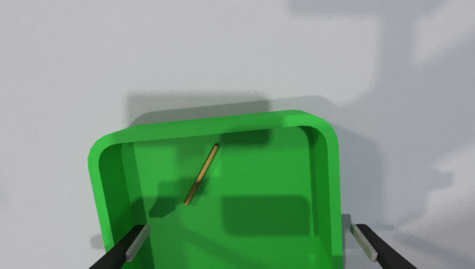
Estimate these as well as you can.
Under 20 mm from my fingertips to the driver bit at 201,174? No.
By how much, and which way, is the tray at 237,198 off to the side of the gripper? Left: 6 mm.
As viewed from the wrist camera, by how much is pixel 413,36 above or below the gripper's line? Up: 90 mm.
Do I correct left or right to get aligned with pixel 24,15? Left.
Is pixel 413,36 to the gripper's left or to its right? Right.
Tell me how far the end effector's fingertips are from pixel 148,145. 64 mm.
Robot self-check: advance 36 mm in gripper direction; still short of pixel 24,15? No.
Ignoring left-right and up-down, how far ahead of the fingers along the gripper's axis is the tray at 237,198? 10 mm.
